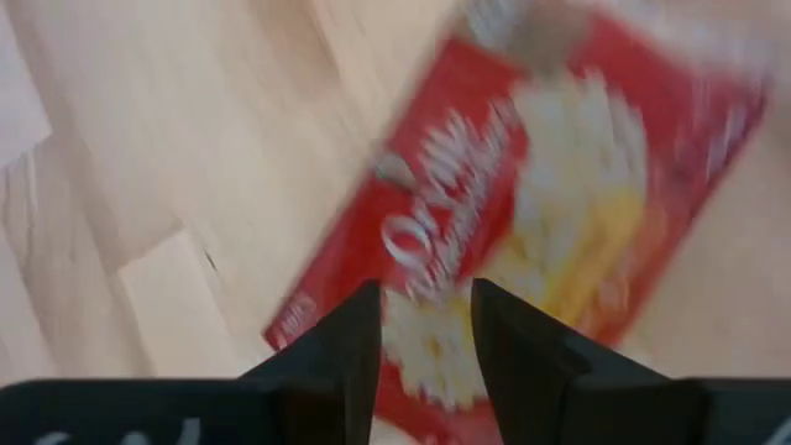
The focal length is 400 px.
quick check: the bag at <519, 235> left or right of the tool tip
The bag at <519, 235>? right.
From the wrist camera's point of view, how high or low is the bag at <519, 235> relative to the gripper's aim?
0.7 cm up in the wrist view.
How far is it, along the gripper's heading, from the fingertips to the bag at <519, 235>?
Around 2.5 cm to go.
